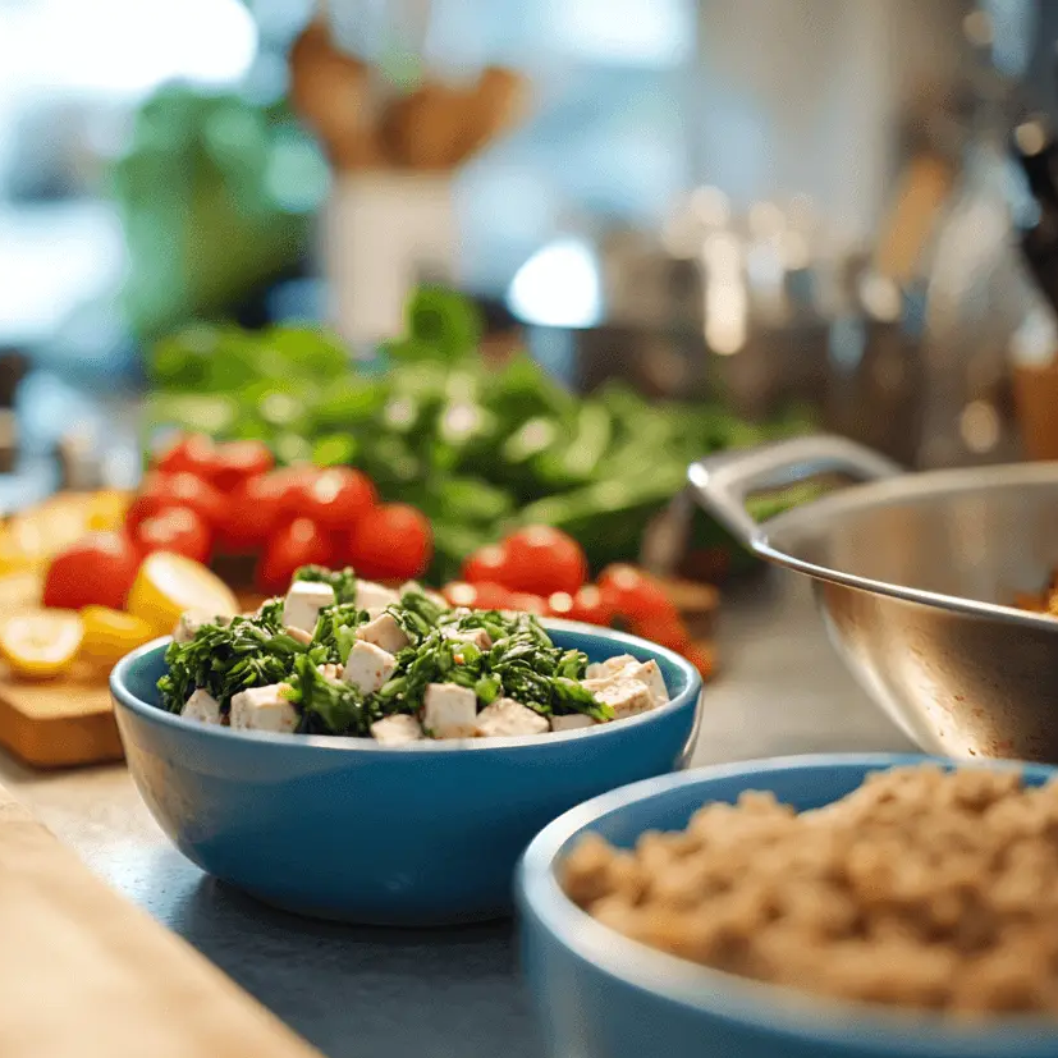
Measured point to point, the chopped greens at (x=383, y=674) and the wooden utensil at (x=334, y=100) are 84.4 centimetres apart.
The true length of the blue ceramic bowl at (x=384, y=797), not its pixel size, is 15.0 centimetres.
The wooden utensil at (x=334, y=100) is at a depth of 157.4 centimetres.
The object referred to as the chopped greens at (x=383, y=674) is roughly 14.3 centimetres long.
